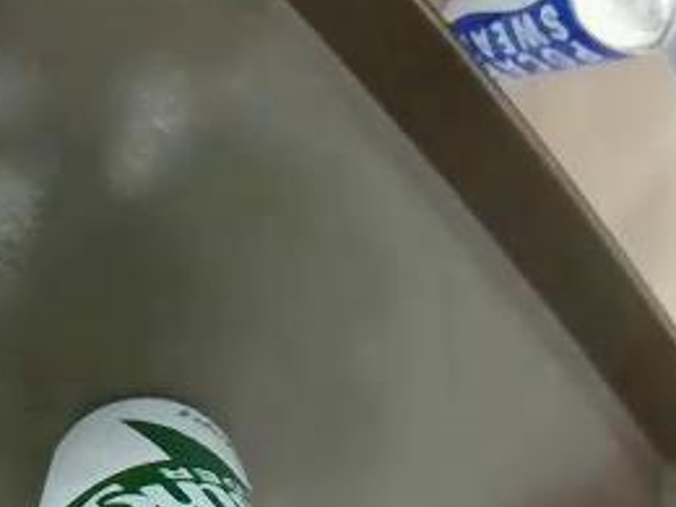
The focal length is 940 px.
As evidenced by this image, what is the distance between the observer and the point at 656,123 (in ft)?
1.614

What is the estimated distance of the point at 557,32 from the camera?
35.0 cm

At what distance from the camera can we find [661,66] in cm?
49.3

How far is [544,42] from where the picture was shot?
36.3 cm

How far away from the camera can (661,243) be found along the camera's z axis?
0.497m

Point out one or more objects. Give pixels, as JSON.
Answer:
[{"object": "tray floor", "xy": [258, 201]}]

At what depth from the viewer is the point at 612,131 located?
0.485m
